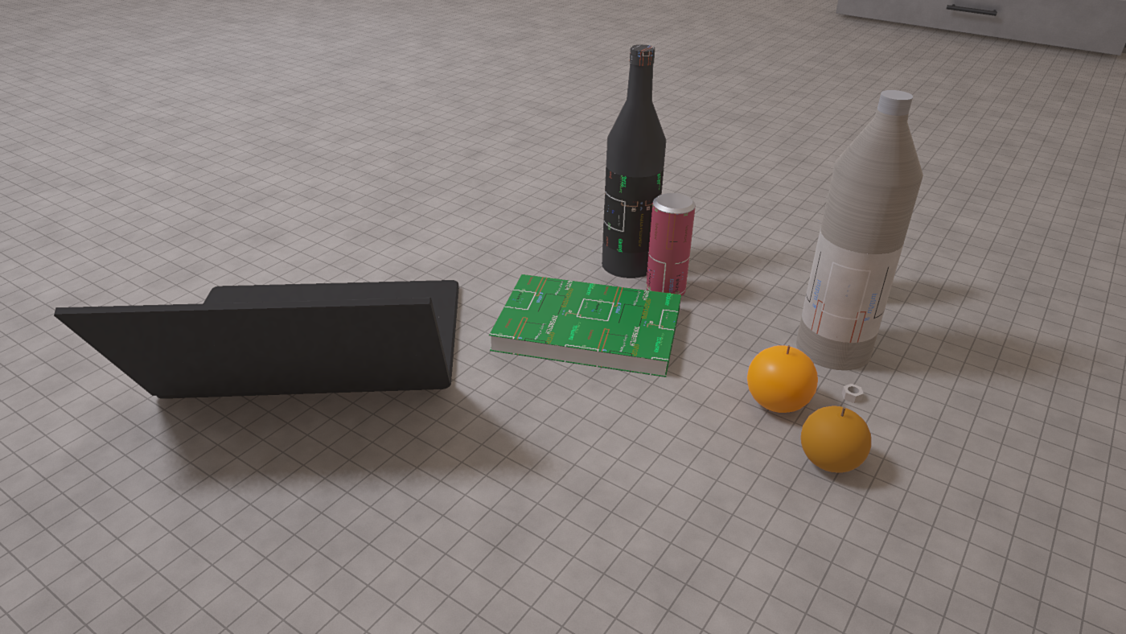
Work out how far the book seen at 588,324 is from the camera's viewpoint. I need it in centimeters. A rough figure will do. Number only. 95
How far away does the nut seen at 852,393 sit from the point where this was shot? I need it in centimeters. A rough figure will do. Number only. 88
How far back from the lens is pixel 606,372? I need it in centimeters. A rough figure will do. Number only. 91
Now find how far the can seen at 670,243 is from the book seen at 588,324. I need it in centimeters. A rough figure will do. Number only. 15
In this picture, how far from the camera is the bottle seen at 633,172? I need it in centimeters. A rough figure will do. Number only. 99
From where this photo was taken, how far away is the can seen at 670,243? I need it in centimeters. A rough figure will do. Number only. 98
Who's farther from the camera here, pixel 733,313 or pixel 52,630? pixel 733,313
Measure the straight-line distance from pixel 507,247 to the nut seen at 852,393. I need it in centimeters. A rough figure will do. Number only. 52
